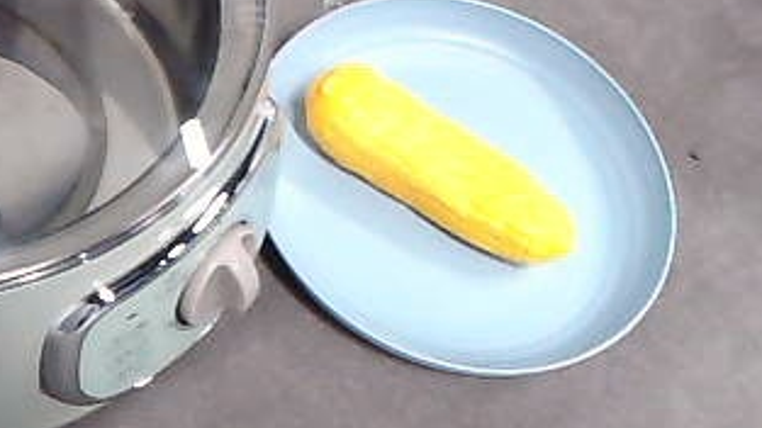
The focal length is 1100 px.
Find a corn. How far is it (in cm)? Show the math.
Location: (368, 125)
Opposite edges: (312, 88), (571, 252)
Apparent span = √((571 − 312)² + (252 − 88)²) = 307 px
Physical span ≈ 13.5 cm
Depth = focal length × physical span / apparent span = 1100 × 13.5 / 307 = 48.4 cm
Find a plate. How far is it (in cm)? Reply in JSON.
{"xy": [424, 295], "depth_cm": 47.8}
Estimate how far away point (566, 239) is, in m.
0.488
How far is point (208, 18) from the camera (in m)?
0.383
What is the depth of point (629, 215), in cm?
51.3
